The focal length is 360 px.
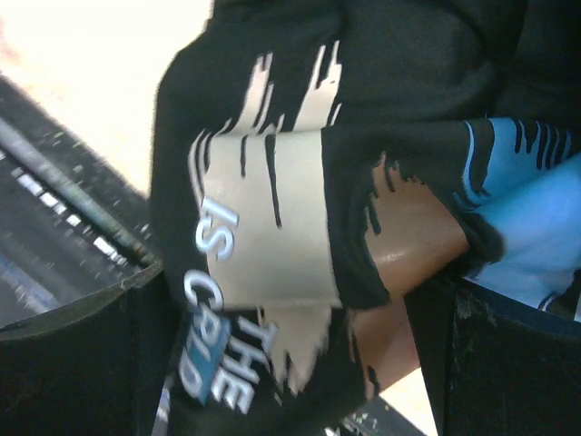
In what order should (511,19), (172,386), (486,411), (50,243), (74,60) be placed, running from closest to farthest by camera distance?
1. (486,411)
2. (511,19)
3. (172,386)
4. (74,60)
5. (50,243)

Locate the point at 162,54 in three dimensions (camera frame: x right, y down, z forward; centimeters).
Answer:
(-5.7, -7.2, 15.2)

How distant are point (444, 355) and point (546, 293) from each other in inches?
1.42

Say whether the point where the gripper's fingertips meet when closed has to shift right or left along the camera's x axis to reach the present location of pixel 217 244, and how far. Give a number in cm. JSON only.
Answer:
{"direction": "left", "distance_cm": 2.1}

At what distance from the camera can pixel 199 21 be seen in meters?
0.14

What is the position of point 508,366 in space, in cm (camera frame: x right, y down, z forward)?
(4.5, 3.0, 7.4)

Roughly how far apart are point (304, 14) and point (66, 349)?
0.12 metres

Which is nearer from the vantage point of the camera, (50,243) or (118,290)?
(118,290)

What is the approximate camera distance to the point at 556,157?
0.359 feet

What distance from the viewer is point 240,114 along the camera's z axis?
0.12m

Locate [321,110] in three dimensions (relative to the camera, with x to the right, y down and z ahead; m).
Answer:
(0.008, -0.037, 0.117)

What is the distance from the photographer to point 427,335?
0.12 metres

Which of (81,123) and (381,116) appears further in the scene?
(81,123)

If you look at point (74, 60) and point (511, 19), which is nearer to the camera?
point (511, 19)

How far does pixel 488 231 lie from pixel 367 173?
36mm

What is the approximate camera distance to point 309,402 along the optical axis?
119 mm

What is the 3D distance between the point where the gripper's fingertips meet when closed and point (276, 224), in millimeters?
58

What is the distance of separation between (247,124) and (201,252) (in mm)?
45

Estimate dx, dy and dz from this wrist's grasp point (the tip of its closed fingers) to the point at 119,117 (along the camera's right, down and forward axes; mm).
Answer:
(-82, -65, 17)

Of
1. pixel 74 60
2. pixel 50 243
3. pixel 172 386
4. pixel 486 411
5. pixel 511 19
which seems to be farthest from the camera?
pixel 50 243

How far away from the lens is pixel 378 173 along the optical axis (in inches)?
3.80

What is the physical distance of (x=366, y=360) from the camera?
116mm

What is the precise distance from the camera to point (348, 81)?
11.7 cm

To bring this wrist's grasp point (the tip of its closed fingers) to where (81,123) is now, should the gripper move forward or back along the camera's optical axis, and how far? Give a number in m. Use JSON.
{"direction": "forward", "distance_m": 0.022}

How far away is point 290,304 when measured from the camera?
99 millimetres

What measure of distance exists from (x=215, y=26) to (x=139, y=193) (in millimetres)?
92

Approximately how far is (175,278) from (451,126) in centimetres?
9.2
